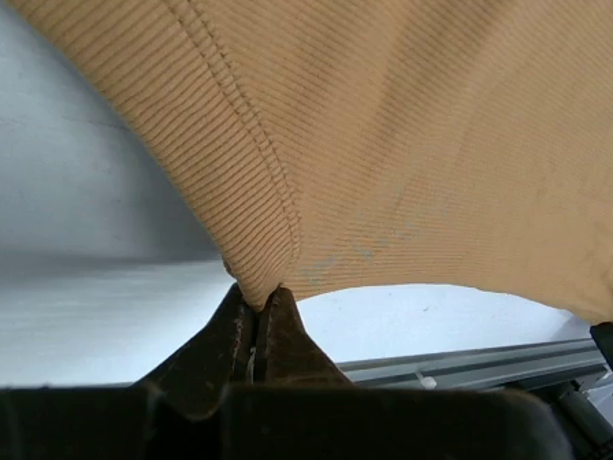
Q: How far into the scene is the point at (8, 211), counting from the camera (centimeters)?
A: 11.2cm
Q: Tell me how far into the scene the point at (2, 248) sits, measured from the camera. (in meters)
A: 0.117m
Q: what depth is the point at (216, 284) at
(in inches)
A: 6.5in
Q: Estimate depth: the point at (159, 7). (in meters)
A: 0.091m
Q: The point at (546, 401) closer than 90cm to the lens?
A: yes
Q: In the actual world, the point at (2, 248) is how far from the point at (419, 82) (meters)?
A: 0.109m
